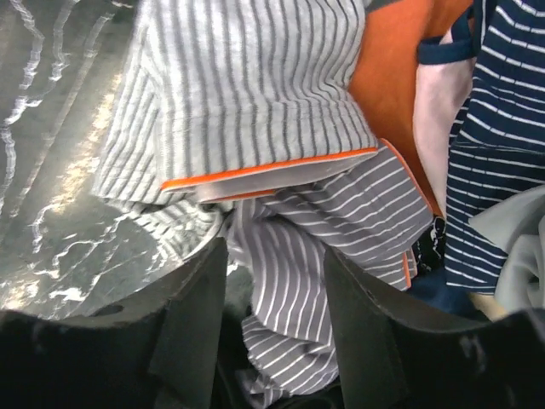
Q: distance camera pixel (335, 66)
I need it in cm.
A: around 15.2 cm
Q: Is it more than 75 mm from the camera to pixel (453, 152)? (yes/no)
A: yes
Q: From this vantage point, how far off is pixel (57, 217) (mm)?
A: around 207 mm
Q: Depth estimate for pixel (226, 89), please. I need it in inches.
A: around 5.0 in
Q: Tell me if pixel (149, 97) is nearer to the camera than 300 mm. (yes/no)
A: yes
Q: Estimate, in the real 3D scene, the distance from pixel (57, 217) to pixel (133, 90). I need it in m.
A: around 0.097 m
